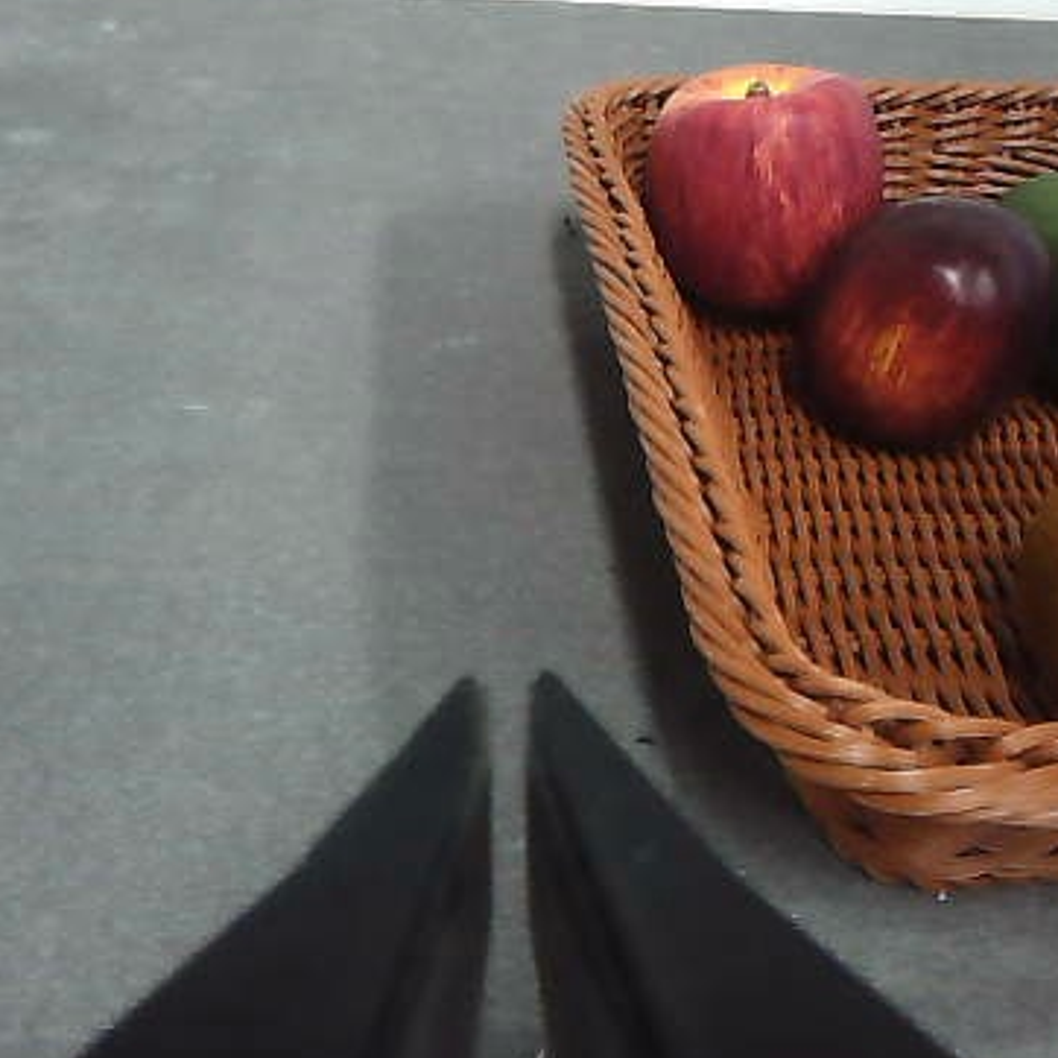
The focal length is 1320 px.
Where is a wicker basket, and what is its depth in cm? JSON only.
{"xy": [843, 568], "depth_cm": 31.0}
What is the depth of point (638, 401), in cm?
28.3
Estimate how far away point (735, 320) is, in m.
0.400
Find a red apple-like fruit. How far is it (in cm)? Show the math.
Pixel: (764, 168)
Edge pixels: (764, 65), (764, 311)
Span in the image = 311 - 65 = 246 px
True span ~ 7.1 cm
Depth = focal length * true span / span in the image = 1320 * 7.1 / 246 = 38.1 cm
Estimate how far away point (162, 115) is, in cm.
54.2
